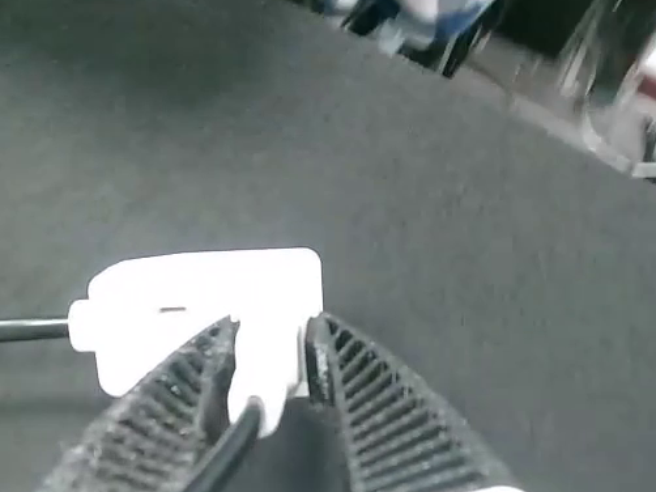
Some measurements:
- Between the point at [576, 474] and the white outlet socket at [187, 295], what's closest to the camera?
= white outlet socket at [187, 295]
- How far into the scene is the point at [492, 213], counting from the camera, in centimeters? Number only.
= 23.3
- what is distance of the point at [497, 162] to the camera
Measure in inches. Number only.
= 9.8
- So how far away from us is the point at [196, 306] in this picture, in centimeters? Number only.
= 14.2
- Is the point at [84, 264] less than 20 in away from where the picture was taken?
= yep
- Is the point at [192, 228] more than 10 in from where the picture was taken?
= nope
